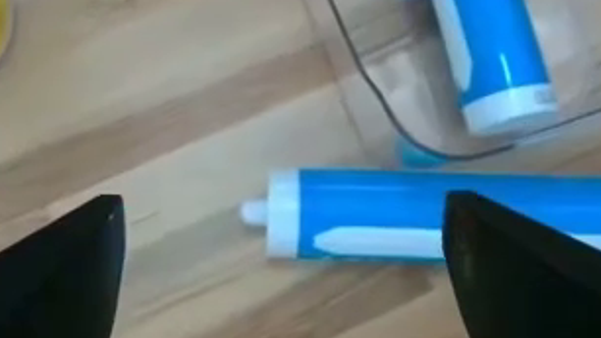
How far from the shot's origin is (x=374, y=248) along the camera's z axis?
33.5 cm

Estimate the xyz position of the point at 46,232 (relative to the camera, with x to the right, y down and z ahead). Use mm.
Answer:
(-36, 9, 87)

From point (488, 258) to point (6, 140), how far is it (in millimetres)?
343

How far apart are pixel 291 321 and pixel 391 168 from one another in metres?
0.105

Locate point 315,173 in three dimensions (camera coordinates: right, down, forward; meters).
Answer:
(0.007, 0.002, 0.336)

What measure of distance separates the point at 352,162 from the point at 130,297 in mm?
150

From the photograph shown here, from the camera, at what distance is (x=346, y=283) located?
0.371 metres

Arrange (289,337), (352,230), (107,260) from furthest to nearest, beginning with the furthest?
(289,337), (352,230), (107,260)

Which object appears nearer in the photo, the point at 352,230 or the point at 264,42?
the point at 352,230

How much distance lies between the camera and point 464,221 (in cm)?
10.1

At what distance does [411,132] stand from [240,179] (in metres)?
0.106

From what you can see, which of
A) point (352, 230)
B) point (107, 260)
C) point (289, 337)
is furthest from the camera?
point (289, 337)

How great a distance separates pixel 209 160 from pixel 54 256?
0.299 metres

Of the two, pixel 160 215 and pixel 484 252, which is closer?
pixel 484 252

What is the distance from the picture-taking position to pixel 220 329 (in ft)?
1.187

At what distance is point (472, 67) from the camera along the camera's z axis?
0.354 meters

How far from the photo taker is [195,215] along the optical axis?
370 millimetres

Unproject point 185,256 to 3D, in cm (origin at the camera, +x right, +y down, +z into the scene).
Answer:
(-6.7, 5.0, 36.6)

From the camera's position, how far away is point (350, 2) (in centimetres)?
39.8

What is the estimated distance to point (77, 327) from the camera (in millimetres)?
83

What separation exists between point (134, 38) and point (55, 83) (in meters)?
0.056

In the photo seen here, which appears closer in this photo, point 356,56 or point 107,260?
point 107,260

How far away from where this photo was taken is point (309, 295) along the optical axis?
369 millimetres
